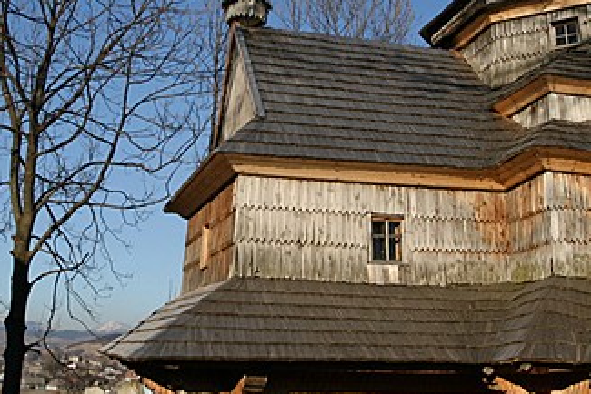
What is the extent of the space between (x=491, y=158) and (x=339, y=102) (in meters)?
2.36

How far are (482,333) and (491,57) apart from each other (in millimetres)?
5737

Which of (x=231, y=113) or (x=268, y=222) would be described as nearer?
(x=268, y=222)

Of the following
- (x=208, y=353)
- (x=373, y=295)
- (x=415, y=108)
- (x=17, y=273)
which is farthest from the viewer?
(x=17, y=273)

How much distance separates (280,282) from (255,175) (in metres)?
1.44

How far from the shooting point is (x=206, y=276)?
460 inches

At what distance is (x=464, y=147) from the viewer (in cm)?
1130

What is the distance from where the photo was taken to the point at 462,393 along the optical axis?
10040 mm

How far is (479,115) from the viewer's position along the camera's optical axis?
1230 centimetres

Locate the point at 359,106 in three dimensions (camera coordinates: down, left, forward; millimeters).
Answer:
(-1379, -961, 11737)

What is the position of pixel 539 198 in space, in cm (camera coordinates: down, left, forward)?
(1, -317, 1031)

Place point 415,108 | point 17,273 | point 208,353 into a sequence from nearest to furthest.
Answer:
1. point 208,353
2. point 415,108
3. point 17,273

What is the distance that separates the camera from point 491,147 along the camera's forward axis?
450 inches

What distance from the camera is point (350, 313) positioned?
9.64 metres

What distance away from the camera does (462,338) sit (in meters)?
9.69

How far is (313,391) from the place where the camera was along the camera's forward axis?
31.4 ft

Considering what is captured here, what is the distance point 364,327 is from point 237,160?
266 cm

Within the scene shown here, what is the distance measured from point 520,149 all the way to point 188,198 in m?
5.44

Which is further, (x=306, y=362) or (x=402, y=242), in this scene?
(x=402, y=242)

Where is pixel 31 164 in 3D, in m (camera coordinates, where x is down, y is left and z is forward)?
(-0.81, 6.53, 19.01)

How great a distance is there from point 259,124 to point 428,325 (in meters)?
3.44

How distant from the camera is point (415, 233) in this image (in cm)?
1074

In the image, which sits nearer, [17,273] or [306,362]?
[306,362]
